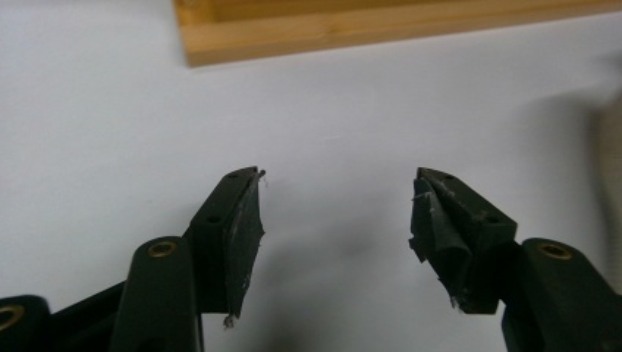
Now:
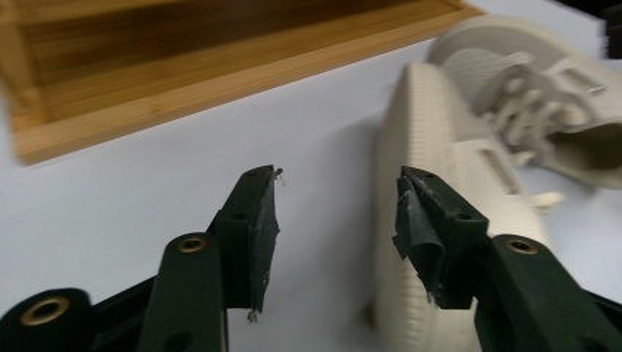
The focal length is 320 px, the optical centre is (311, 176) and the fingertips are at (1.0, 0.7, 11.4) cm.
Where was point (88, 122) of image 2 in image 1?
[257, 30]
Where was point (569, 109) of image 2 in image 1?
out of view
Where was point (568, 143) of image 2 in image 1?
out of view
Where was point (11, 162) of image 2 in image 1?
[174, 59]
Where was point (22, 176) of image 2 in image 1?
[186, 79]
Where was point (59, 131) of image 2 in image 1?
[226, 34]
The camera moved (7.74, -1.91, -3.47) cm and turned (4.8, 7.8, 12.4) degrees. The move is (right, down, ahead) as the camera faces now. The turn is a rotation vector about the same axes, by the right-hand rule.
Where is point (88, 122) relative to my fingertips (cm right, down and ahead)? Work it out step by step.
Same point in image 1: (257, 30)
Lens distortion: small
Corrected for the turn = (257, 30) rotated by (-4.8, -7.8, -12.4) degrees = (186, 76)
Disparity in x = 186 - 88 = 98 px
Pixels from centre = 186 - 311 = -125 px
Depth = (focal length * move right - pixels from centre * move ahead) / disparity = (320 * 7.74 - (-125) * (-3.47)) / 98 = (2476.8 - 433.75) / 98 = 2043.05 / 98 = 20.8 cm
Right of the camera: about -14.6 cm
Down from the camera: about -3.6 cm
From the fingertips = (right, down, depth) - fingertips = (-14.6, -3.6, 20.8) - (1.0, 0.7, 11.4) = (-15.6, -4.3, 9.4) cm
Is that point where the fingertips would close? no
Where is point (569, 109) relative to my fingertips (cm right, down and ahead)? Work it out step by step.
Same point in image 1: out of view, so can't triangulate
Estimated depth: about 19.8 cm
Right of the camera: about 16.2 cm
Down from the camera: about -4.2 cm
From the fingertips = (right, down, depth) - fingertips = (16.2, -4.2, 19.8) - (1.0, 0.7, 11.4) = (15.2, -4.9, 8.4) cm
Is that point where the fingertips would close? no
